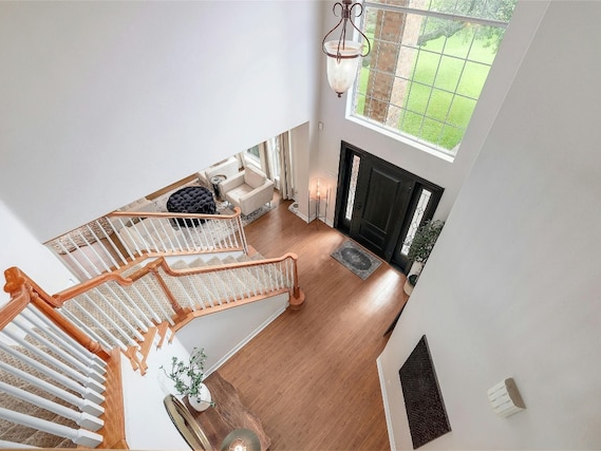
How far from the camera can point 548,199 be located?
132cm

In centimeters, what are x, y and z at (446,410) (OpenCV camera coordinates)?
(108, 137, 215)

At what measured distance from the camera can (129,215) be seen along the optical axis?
375 cm

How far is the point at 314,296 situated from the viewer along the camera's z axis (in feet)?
15.6

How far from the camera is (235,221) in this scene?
16.7ft

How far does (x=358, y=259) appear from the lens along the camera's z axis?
5352 mm

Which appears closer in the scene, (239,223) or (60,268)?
(60,268)

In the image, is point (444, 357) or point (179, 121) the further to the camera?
point (179, 121)

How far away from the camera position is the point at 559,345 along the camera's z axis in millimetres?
1239

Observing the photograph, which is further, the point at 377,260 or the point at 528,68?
the point at 377,260

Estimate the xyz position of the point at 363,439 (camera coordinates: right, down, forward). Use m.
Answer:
(0.72, 2.44, 3.34)

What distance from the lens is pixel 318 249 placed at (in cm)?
558

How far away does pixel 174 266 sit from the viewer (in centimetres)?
408

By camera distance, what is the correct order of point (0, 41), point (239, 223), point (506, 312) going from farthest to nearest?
1. point (239, 223)
2. point (0, 41)
3. point (506, 312)

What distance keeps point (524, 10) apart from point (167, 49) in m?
3.14

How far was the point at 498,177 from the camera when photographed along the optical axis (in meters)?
1.59

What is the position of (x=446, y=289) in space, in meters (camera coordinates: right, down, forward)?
(1.09, 0.48, 2.18)

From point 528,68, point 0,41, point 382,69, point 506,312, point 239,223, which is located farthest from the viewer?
point 239,223

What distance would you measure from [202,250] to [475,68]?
159 inches

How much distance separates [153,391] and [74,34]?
9.35 ft

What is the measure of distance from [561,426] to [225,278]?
3.56 metres

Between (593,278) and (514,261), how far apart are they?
40cm

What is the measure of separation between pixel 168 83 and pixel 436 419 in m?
3.81
